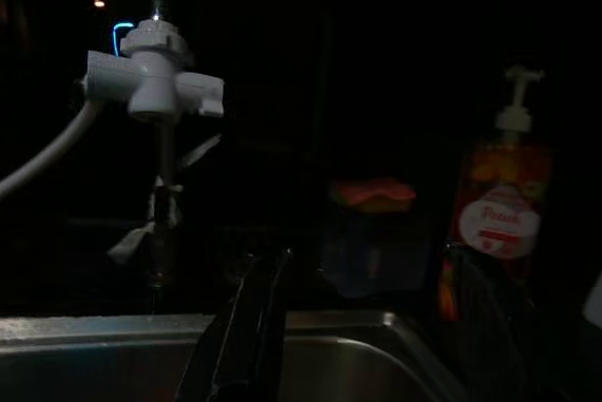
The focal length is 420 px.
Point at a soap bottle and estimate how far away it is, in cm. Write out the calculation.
Position in the image: (504, 170)
Endpoints: (463, 163), (548, 180)
Apparent size = √((548 − 463)² + (180 − 163)²) = 87 px
True size ≈ 8.5 cm
Depth = focal length × true size ÷ apparent size = 420 × 8.5 ÷ 87 = 41.0 cm
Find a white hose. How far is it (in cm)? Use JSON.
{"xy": [64, 141], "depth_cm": 32.7}
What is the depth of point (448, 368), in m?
0.405
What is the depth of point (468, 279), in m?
0.095
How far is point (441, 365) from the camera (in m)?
0.412
